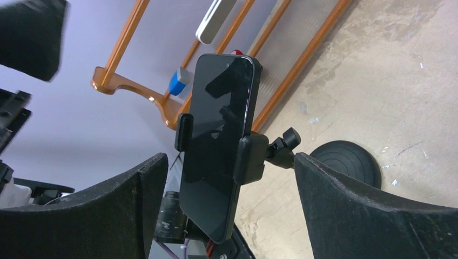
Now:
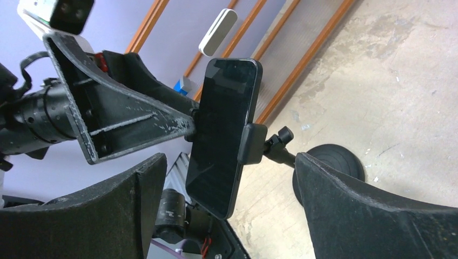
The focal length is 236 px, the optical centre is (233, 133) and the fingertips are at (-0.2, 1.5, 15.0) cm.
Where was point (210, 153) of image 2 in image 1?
[204, 166]
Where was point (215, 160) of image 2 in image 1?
[209, 175]
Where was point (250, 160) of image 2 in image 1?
[248, 179]
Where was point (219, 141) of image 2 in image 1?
[212, 153]
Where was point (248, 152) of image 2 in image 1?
[245, 170]
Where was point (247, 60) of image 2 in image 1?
[242, 57]
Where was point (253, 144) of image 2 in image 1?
[251, 159]
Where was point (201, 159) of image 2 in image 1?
[194, 172]
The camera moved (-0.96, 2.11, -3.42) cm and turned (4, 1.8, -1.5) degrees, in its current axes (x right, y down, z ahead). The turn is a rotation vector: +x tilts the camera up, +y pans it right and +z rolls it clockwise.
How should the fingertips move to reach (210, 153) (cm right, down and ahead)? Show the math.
Same point in image 1: (204, 166)
Lens distortion: small
Without the rotation = (204, 166) rotated by (-4, -1.8, 1.5) degrees = (195, 182)
Shift in y = 182 - 153 = 29 px
Pixels from centre = 182 - 133 = 49 px
Depth = (focal length * move down - pixels from centre * move ahead) / shift = (236 * 2.11 - 49 * (-3.42)) / 29 = (497.96 - (-167.58)) / 29 = 665.54 / 29 = 22.9 cm
Right of the camera = (x - centre x) * depth / focal length = (210 - 233) * 22.9 / 236 = -2.2 cm
Down from the camera = (y - centre y) * depth / focal length = (153 - 133) * 22.9 / 236 = 1.9 cm
Offset = (right, down, depth) - fingertips = (-2.2, 1.9, 22.9) - (-0.2, 1.5, 15.0) = (-2.0, 0.4, 7.9) cm
If I closed now, would that point be between the fingertips? no
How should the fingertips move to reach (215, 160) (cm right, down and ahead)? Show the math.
Same point in image 1: (209, 175)
Lens distortion: small
Without the rotation = (209, 175) rotated by (-4, -1.8, 1.5) degrees = (200, 192)
Shift in y = 192 - 160 = 32 px
Pixels from centre = 192 - 133 = 59 px
Depth = (focal length * move down - pixels from centre * move ahead) / shift = (236 * 2.11 - 59 * (-3.42)) / 32 = (497.96 - (-201.78)) / 32 = 699.74 / 32 = 21.9 cm
Right of the camera = (x - centre x) * depth / focal length = (215 - 233) * 21.9 / 236 = -1.7 cm
Down from the camera = (y - centre y) * depth / focal length = (160 - 133) * 21.9 / 236 = 2.5 cm
Offset = (right, down, depth) - fingertips = (-1.7, 2.5, 21.9) - (-0.2, 1.5, 15.0) = (-1.5, 1.0, 6.9) cm
If I closed now, would that point be between the fingertips? no
